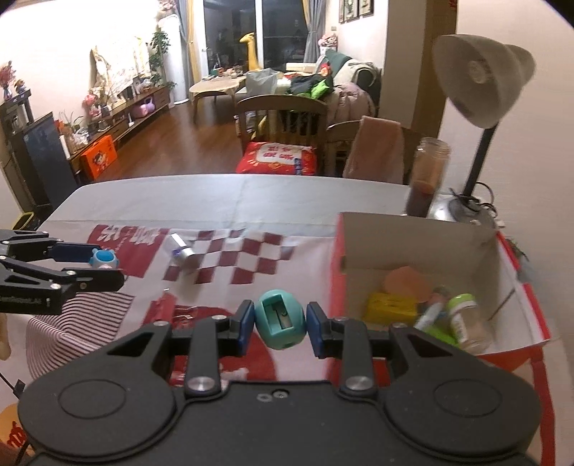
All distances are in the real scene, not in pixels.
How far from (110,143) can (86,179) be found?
1.691 feet

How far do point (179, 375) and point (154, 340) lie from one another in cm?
26.5

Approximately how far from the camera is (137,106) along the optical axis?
2.957 m

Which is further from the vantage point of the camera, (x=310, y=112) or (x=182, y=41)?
(x=182, y=41)

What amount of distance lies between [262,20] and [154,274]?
4.707m

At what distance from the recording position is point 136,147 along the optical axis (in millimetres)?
2729

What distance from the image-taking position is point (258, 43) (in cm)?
357.1

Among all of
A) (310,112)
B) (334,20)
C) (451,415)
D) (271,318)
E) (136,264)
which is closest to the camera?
(451,415)

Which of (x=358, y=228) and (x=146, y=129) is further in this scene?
(x=146, y=129)

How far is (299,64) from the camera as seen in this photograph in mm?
3591

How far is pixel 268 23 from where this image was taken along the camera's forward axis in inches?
129.35

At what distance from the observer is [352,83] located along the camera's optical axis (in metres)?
1.639

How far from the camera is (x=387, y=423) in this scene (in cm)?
4.1

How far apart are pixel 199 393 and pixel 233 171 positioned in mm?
2195

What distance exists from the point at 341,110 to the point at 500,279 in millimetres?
1620

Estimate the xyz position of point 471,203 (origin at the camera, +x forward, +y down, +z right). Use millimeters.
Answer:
(499, -98, 438)

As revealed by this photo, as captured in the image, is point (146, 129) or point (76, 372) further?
point (146, 129)

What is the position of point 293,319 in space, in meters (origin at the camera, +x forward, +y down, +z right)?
(0.125, 0.035, 0.006)

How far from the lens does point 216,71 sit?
337.4cm

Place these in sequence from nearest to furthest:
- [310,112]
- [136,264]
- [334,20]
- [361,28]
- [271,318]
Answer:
[271,318] → [136,264] → [310,112] → [361,28] → [334,20]

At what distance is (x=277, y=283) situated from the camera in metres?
0.405

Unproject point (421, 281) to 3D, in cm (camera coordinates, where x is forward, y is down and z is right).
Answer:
(36.3, 5.4, 21.1)

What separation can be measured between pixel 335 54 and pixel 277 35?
4.762 feet
